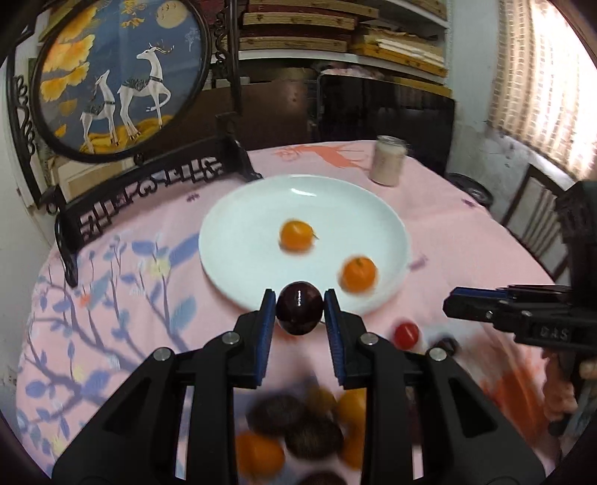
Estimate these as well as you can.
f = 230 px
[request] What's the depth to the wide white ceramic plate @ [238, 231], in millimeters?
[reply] 298 mm
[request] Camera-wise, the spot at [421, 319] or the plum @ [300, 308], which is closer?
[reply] The plum @ [300, 308]
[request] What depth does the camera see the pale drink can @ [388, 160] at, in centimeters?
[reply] 39.1 cm
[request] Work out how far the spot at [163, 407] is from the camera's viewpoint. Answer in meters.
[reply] 0.044 m
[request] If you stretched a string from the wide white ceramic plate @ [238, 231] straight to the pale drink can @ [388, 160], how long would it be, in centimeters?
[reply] 29.8 cm
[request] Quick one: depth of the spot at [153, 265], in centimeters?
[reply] 25.3 cm
